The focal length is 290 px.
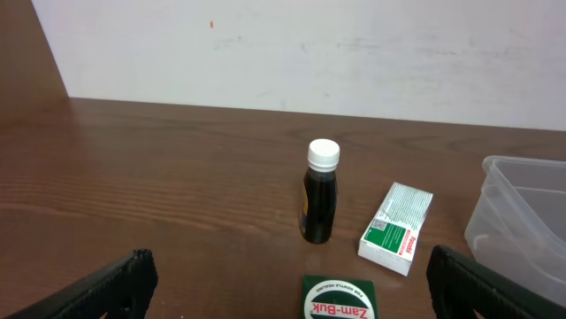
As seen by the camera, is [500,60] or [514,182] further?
[500,60]

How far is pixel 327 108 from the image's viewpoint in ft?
1.988

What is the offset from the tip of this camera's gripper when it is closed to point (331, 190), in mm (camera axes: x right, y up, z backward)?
(46, 3, -189)

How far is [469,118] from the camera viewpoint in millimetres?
585

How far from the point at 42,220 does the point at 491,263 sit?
49.6cm

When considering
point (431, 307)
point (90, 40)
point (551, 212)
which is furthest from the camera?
point (90, 40)

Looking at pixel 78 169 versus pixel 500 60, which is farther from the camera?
pixel 500 60

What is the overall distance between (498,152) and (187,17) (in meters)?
0.613

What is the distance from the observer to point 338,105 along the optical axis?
0.601 metres

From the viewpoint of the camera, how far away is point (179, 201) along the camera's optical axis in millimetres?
367

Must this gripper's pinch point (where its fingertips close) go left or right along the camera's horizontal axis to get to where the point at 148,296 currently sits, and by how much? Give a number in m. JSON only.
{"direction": "left", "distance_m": 0.043}

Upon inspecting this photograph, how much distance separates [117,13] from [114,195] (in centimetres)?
38.1

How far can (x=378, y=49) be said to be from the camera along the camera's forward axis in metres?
0.532

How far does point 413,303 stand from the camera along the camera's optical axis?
260 mm

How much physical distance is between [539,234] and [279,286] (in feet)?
0.719

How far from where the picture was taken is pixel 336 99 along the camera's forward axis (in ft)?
1.949

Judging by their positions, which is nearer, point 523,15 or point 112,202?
point 112,202

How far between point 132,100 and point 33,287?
0.471 m

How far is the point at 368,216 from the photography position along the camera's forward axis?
0.353 m

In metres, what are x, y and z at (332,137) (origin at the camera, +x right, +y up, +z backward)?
(0.087, 0.041, -0.525)

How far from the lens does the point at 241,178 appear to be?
1.356 feet

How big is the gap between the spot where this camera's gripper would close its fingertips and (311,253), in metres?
0.220

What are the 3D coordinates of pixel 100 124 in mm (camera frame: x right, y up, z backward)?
(-355, 68, -547)

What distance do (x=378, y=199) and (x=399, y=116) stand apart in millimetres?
284

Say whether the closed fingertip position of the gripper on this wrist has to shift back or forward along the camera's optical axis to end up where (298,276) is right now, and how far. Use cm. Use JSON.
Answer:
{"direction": "forward", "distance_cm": 18.5}

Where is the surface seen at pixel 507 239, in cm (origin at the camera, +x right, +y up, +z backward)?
(21.1, -7.5, -26.9)

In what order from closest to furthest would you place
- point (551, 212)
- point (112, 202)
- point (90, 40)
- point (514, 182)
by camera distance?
point (514, 182), point (551, 212), point (112, 202), point (90, 40)
